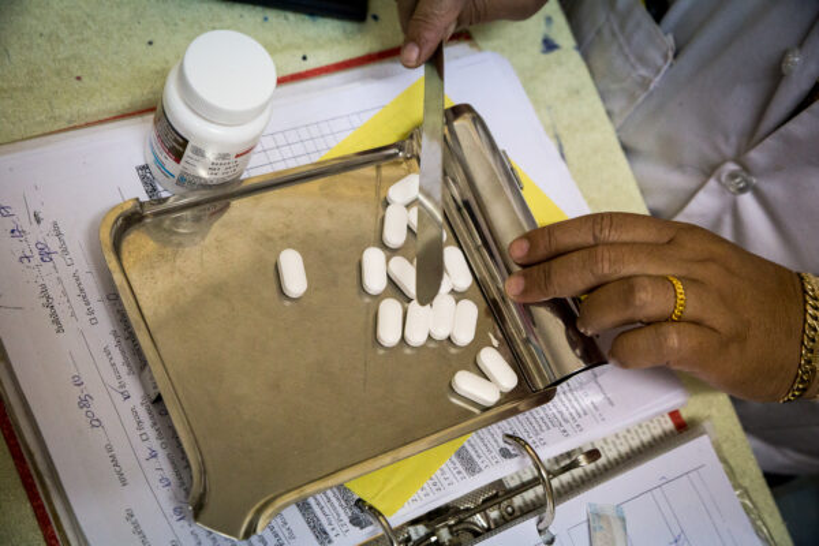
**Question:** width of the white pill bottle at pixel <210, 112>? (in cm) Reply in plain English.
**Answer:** In reality, the white pill bottle at pixel <210, 112> is 4.0 cm wide.

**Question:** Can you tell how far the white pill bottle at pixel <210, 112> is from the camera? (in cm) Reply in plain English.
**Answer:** The distance between the lens and the white pill bottle at pixel <210, 112> is 33.3 cm.

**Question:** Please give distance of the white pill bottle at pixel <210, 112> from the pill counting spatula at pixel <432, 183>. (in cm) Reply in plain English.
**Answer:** The real-world distance between the white pill bottle at pixel <210, 112> and the pill counting spatula at pixel <432, 183> is approximately 11.2 cm.

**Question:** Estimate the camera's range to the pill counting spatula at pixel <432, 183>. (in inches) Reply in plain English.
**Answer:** From the lens, the pill counting spatula at pixel <432, 183> is about 16.0 in away.

